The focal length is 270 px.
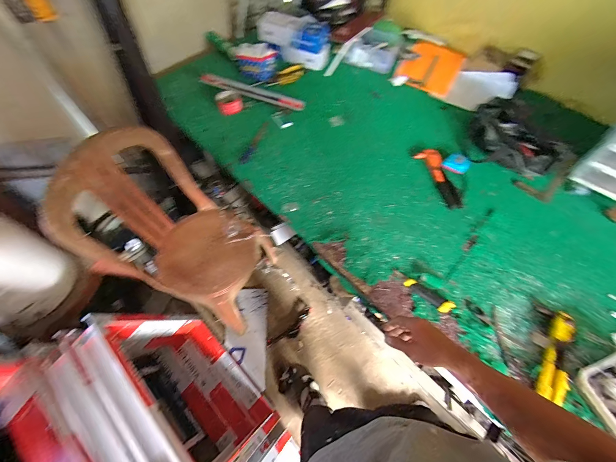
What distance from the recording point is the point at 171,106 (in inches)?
42.27

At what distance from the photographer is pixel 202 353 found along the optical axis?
1214mm

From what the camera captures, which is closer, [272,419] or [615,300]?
[615,300]

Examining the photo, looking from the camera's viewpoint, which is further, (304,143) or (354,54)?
(354,54)

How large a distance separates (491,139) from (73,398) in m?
1.477

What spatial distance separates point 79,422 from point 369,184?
1047 mm

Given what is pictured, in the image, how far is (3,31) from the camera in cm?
79.9

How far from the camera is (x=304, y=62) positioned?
1171mm

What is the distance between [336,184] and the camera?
0.926 metres

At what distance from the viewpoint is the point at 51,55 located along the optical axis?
2.912ft

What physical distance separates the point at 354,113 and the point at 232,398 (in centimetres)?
127.9

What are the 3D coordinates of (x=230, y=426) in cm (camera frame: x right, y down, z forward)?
(-31.2, 78.6, 108.7)

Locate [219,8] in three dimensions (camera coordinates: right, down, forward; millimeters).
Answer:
(-393, -984, 1194)

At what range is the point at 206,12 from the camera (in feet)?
3.850

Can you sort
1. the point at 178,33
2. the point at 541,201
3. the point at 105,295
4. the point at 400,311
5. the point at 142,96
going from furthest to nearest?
1. the point at 105,295
2. the point at 178,33
3. the point at 142,96
4. the point at 541,201
5. the point at 400,311

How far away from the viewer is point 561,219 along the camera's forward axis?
895 mm

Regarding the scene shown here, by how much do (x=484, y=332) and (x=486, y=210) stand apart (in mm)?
396

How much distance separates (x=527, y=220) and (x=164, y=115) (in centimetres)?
136.1

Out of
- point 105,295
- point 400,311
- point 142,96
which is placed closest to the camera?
point 400,311

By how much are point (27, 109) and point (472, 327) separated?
1.602 m

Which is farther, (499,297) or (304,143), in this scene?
(304,143)

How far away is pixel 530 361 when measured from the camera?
0.666 meters

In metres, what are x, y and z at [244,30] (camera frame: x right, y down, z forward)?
(-0.310, -0.973, 1.309)
